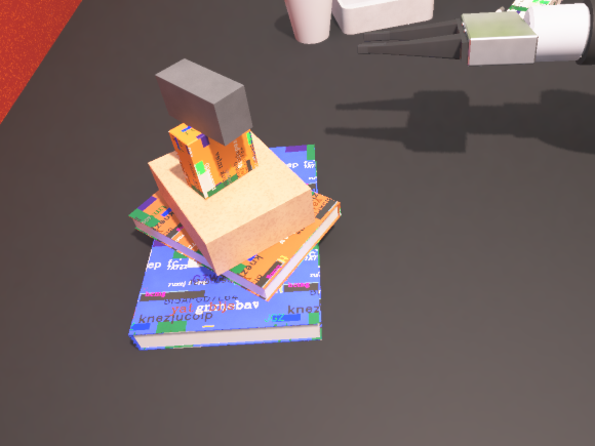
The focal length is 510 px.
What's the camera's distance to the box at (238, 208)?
~44.0cm
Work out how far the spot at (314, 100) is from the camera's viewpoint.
~70.2cm
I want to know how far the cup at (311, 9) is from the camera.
~76.4cm
